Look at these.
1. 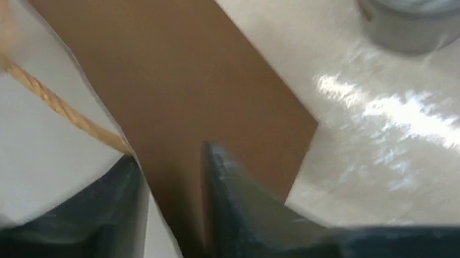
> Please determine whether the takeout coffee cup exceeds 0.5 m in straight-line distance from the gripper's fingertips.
No
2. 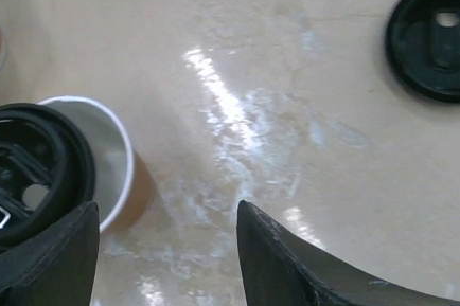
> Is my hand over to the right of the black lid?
No
